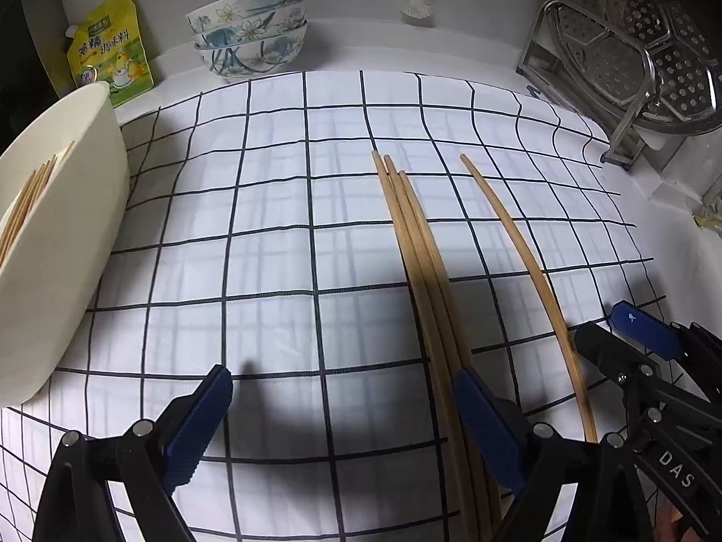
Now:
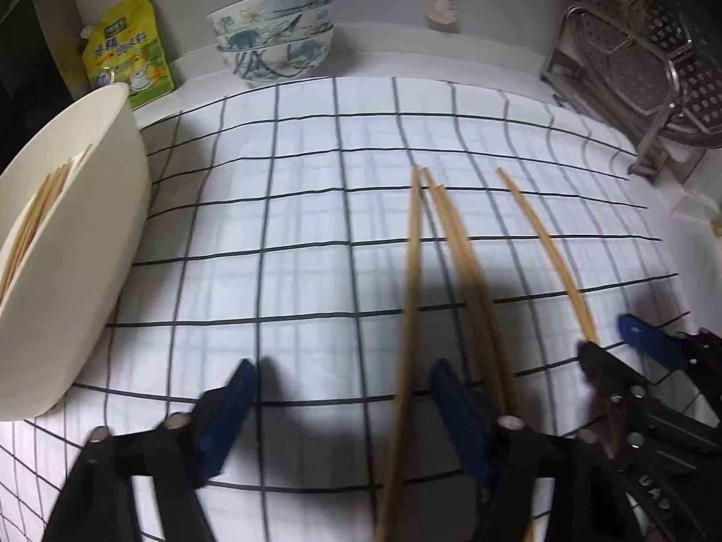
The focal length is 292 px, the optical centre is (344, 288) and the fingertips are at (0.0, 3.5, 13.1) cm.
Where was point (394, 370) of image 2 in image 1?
[350, 344]
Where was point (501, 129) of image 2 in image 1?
[468, 118]
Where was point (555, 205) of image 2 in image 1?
[520, 190]
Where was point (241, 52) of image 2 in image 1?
[217, 50]
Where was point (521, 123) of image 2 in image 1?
[488, 112]
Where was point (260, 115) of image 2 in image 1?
[233, 109]
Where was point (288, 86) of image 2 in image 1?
[259, 81]
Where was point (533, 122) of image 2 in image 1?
[500, 110]
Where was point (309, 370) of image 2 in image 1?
[269, 344]
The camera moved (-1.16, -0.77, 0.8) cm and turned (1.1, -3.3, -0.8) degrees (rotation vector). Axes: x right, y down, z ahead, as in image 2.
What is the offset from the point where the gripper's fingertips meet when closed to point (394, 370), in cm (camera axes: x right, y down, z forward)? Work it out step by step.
In image 1: (350, 344)
Lens distortion: small
With the camera's turn undone = (350, 344) rotated by (-1.1, 3.3, 0.8) degrees = (366, 350)
Disparity in x = 366 - 394 = -28 px
Pixels from centre = 366 - 344 = 22 px
Depth = (focal length · move right - pixels from centre · move ahead) / disparity = (292 · (-1.16) - 22 · 0.8) / (-28) = (-338.72 - 17.6) / (-28) = -356.32 / (-28) = 12.7 cm
Right of the camera = (x - centre x) · depth / focal length = (394 - 344) · 12.7 / 292 = 2.2 cm
Down from the camera = (y - centre y) · depth / focal length = (370 - 288) · 12.7 / 292 = 3.6 cm
From the fingertips = (right, down, depth) - fingertips = (2.2, 3.6, 12.7) - (0.0, 3.5, 13.1) = (2.2, 0.1, -0.4) cm
Between the fingers? maybe
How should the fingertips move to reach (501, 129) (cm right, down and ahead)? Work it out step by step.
In image 1: (468, 118)
Lens distortion: too large to triangulate
Estimated depth ≈ 19.1 cm
Right of the camera ≈ 13.2 cm
Down from the camera ≈ -13.3 cm
From the fingertips = (right, down, depth) - fingertips = (13.2, -13.3, 19.1) - (0.0, 3.5, 13.1) = (13.2, -16.8, 6.0) cm
Between the fingers? no
